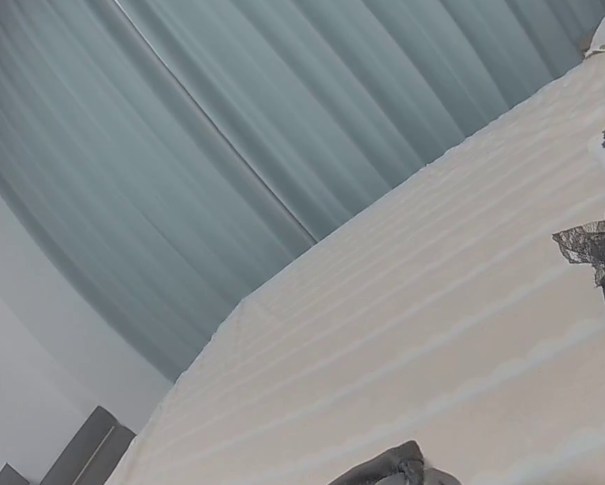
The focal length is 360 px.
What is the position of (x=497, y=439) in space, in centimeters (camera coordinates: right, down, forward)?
(10.7, 11.3, 16.7)

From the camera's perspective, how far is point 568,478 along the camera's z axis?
0.378ft

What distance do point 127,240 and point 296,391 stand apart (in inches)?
78.50

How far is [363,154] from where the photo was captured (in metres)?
1.47

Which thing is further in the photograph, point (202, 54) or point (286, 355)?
point (202, 54)

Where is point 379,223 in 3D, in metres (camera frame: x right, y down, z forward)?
(0.182, -0.047, 0.855)

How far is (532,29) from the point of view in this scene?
107.3 cm

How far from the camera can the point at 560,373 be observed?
16.6cm

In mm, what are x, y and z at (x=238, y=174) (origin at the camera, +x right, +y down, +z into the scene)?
(-298, -313, 1725)

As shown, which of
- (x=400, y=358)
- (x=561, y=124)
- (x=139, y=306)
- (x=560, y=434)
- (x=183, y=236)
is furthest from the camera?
(x=139, y=306)

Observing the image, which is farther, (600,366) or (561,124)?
(561,124)

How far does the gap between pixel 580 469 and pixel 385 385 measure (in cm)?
19.4

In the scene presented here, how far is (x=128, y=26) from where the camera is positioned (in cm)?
161.9

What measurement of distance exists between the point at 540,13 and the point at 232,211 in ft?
5.15

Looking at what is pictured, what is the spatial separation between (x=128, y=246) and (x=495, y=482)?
7.554 feet

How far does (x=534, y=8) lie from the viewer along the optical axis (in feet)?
3.43

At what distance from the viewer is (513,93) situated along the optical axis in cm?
116.8

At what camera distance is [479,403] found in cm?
20.0

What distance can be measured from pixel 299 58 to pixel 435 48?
1.771 ft

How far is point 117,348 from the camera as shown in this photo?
8.180 feet

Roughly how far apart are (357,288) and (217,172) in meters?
1.34

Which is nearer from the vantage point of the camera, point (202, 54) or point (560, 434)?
point (560, 434)

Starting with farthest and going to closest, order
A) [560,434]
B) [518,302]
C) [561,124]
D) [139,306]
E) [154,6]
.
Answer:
[139,306], [154,6], [561,124], [518,302], [560,434]
